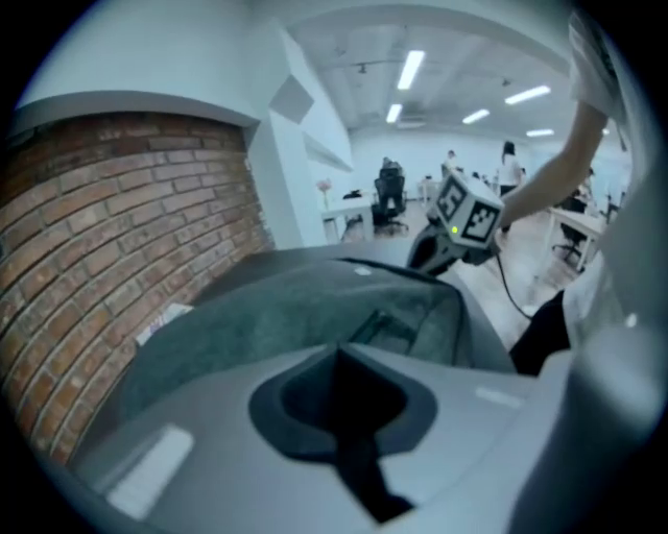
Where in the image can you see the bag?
(261, 319)

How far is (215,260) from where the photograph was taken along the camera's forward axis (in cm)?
54.1

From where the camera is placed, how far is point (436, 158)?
3694 millimetres

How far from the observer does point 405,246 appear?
501 mm

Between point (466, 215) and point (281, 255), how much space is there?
611 mm

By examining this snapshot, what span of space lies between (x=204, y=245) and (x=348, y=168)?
12.937 feet

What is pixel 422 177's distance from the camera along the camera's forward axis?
411.2cm

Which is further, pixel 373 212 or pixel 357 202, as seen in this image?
pixel 373 212

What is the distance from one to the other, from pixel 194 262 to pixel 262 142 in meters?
0.683

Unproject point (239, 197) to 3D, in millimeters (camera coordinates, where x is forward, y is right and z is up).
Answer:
(667, -476, 344)

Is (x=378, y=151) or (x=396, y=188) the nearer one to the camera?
(x=396, y=188)

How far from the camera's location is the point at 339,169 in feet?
10.158

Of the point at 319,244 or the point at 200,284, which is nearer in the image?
the point at 200,284

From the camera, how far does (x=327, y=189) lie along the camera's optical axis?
145.2 cm

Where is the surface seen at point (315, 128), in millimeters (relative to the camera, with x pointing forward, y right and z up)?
(1272, -201, 1403)

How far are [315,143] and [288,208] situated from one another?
1.094 metres

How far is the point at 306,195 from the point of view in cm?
97.2

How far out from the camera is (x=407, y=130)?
11.574 ft
